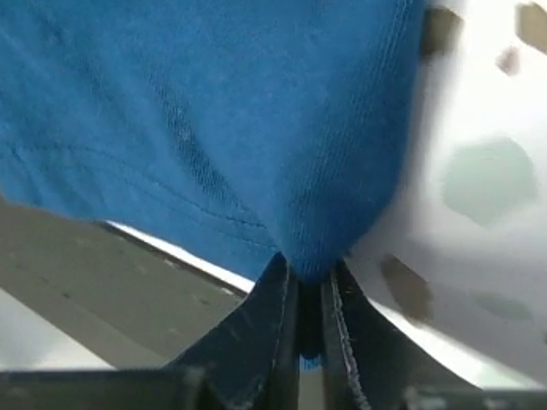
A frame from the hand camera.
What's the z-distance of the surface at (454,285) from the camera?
Looks like 12.5 cm.
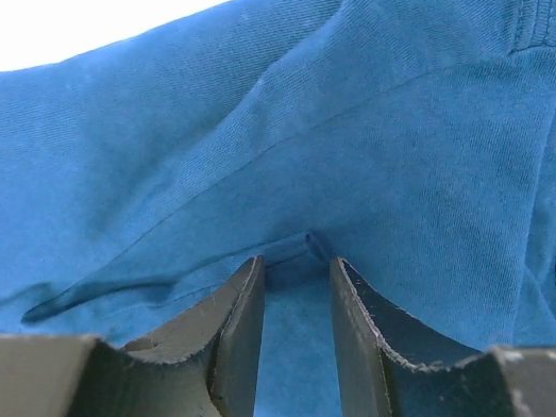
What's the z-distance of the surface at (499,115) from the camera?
Looks like 12.2 cm.
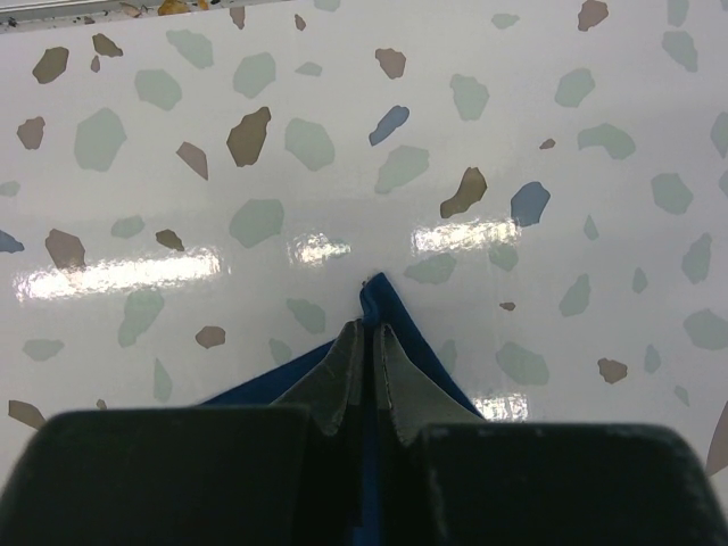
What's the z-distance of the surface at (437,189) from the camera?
Looks like 14.9 cm.
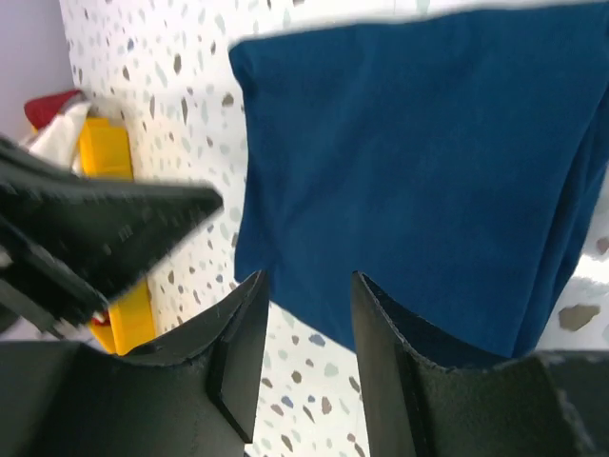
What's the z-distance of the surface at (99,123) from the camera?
Looks like 48.3 cm.
